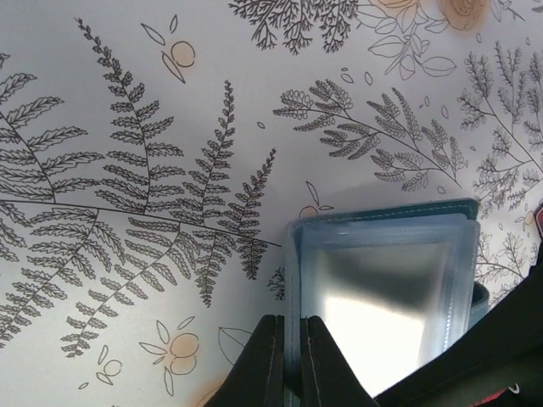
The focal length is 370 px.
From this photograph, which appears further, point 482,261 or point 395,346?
point 482,261

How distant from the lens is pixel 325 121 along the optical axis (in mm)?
138

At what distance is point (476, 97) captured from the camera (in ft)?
0.559

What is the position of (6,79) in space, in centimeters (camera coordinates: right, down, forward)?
(-6.7, -3.2, 9.5)

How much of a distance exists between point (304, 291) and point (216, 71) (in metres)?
0.081

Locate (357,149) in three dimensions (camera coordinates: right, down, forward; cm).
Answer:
(3.5, -2.2, 14.8)

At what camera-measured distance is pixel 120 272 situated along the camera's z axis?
0.119 meters

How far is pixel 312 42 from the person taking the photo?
0.128 meters

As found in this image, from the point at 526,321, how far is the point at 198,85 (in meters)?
0.112

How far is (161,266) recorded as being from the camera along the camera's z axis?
12.5cm

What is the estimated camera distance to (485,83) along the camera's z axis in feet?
0.560

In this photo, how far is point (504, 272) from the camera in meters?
0.218

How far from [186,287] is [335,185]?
69 millimetres

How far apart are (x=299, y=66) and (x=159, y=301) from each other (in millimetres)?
95

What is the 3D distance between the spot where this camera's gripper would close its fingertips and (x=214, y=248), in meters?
0.048

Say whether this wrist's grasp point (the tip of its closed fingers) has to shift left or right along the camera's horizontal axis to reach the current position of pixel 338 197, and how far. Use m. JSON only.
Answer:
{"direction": "right", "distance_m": 0.022}

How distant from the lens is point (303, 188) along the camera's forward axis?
0.141 m

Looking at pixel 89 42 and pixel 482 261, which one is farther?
pixel 482 261

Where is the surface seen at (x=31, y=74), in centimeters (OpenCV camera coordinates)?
(-6.2, -3.4, 9.7)

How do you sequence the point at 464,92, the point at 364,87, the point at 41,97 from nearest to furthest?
the point at 41,97 → the point at 364,87 → the point at 464,92

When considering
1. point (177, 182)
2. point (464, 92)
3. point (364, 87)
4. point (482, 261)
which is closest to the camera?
point (177, 182)

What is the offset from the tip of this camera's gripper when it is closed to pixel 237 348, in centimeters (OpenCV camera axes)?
(-1.9, 2.3, 5.1)

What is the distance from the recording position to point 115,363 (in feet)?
0.413

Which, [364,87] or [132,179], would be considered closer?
[132,179]

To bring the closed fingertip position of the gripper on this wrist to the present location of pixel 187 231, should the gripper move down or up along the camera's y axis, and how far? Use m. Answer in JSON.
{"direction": "up", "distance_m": 0.025}

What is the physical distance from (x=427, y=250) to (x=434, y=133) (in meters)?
0.060
